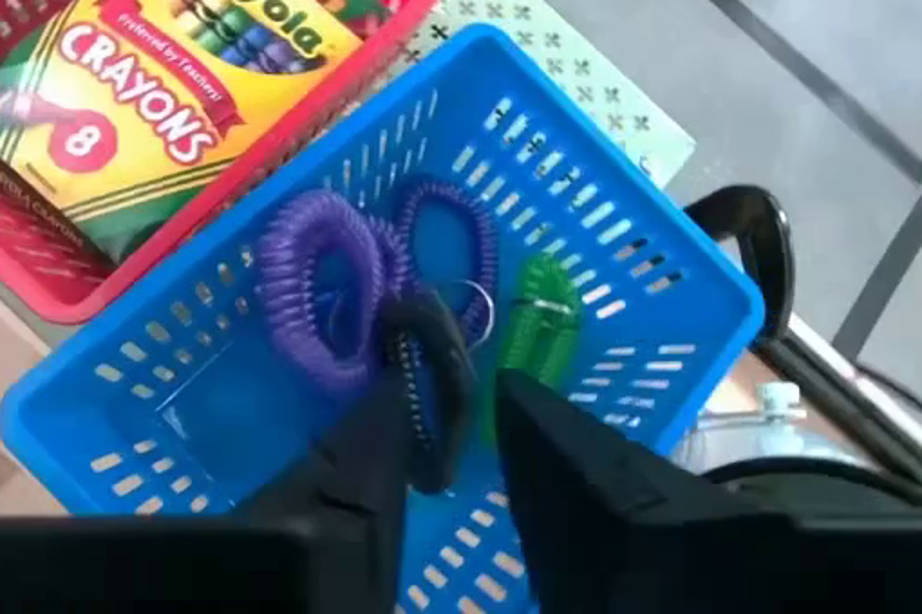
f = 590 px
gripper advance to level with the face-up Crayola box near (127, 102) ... 7.5 centimeters
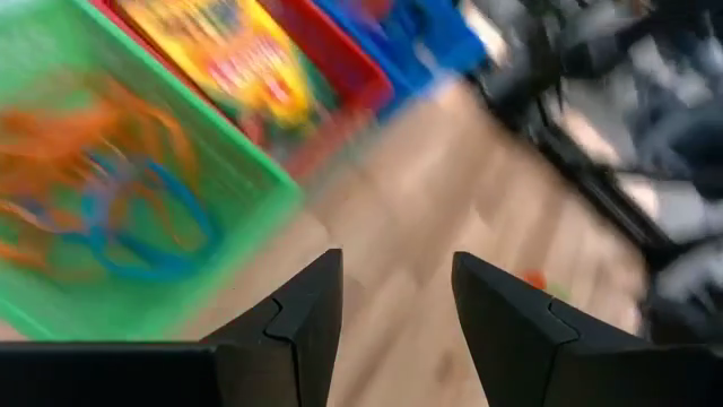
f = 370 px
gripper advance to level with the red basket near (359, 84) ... 17.0 centimeters
